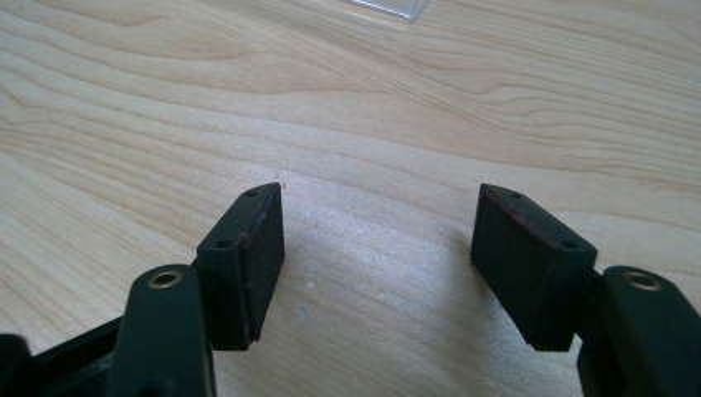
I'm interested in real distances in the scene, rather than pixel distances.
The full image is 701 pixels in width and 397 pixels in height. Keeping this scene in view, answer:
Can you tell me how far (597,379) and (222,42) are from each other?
0.17 m

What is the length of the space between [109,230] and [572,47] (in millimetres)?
202

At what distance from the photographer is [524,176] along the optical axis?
13.0 centimetres

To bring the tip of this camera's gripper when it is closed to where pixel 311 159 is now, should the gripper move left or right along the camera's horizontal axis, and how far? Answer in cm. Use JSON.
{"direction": "left", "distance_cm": 2.3}

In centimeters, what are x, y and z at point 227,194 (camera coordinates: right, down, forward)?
(-4.3, -0.1, 12.6)

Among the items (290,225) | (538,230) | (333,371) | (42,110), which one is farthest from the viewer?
(42,110)

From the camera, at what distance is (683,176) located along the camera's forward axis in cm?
13.1

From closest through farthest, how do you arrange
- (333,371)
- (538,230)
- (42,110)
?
(538,230)
(333,371)
(42,110)

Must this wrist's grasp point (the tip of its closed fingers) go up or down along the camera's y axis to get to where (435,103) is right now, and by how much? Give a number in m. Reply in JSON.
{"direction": "up", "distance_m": 0.045}

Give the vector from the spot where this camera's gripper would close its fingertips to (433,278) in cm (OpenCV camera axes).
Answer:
(1.8, 1.9, 0.0)

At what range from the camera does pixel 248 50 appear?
0.16m

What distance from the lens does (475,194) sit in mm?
127

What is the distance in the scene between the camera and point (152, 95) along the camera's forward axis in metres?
0.15

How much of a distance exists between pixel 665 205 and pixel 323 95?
13.2 centimetres

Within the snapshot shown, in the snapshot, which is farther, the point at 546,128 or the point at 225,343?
the point at 546,128

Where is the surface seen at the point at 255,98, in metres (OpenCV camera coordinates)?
(-0.038, -0.041, 0.146)

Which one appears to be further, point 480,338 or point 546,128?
point 546,128

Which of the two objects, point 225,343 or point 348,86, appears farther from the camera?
point 348,86

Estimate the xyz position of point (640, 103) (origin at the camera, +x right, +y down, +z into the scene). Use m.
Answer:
(0.120, -0.039, 0.147)

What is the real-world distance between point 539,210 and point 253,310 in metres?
0.07

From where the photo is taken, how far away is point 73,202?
124mm

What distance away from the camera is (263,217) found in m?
0.08

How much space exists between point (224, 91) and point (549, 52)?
143 millimetres

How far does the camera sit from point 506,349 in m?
0.10

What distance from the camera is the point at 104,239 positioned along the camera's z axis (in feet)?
0.39

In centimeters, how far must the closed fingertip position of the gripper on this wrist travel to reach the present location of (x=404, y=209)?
1.5
